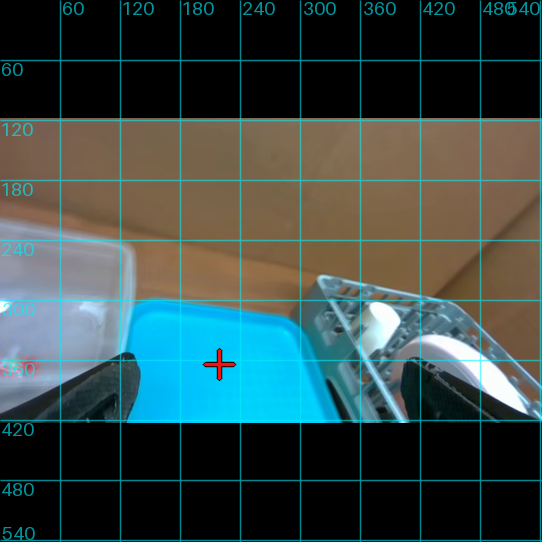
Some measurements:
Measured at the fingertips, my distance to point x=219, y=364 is 32.6 cm.
